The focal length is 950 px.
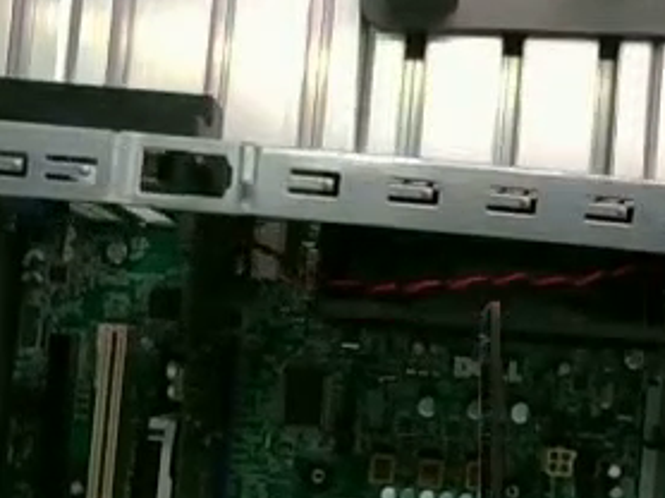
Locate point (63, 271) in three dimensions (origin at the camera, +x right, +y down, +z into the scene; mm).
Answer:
(-102, 9, 375)

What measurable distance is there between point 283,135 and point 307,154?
6.96 inches

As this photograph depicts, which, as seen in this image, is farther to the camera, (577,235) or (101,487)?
(101,487)

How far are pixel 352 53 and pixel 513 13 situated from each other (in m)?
0.07

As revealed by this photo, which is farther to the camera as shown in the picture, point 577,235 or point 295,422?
point 295,422

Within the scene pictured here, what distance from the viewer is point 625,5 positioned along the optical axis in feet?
1.26

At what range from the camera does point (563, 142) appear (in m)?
0.38

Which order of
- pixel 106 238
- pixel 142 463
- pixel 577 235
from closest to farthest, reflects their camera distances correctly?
pixel 577 235 < pixel 142 463 < pixel 106 238

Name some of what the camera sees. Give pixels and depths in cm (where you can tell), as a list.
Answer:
- green motherboard (269, 484): 36.1 cm
- ram (486, 484)

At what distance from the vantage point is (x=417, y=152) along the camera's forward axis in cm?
38.8

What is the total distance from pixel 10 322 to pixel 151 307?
0.174 feet

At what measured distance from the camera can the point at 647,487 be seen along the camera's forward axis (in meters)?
0.36

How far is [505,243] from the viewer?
8.88 inches

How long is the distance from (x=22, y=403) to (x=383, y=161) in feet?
0.70

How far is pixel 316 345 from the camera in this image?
36.7cm

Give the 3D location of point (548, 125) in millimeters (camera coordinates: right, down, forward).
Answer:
(88, -50, 385)

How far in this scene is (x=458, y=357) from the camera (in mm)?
363

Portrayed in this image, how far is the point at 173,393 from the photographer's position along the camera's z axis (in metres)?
0.31
